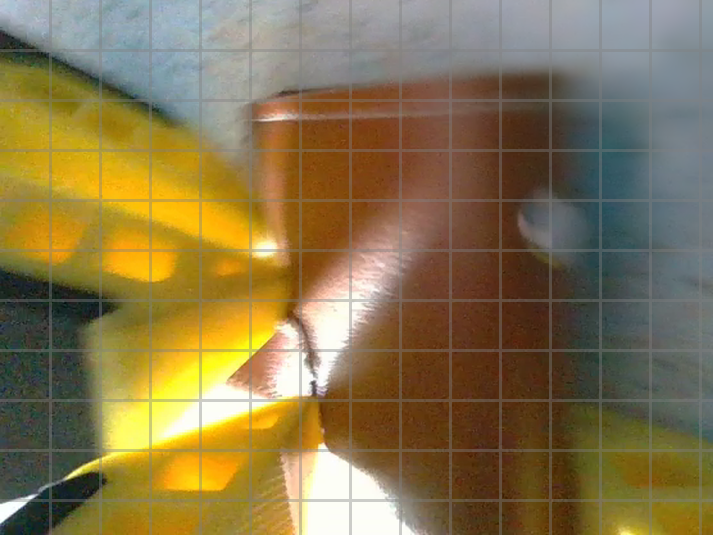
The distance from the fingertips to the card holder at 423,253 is 1.3 in.
